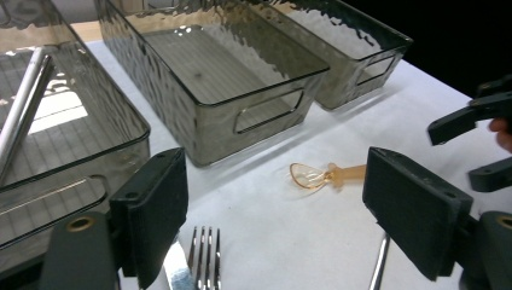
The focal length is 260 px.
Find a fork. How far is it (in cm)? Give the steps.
Position in the image: (202, 265)
Endpoints: (188, 257), (219, 257)
Apparent span = 219 − 188 = 31 px
Actual span ≈ 2.2 cm
Distance from the camera = focal length × actual span ÷ apparent span = 260 × 2.2 ÷ 31 = 18.5 cm
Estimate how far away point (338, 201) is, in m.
0.251
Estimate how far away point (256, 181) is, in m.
0.247
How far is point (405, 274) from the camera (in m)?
0.214
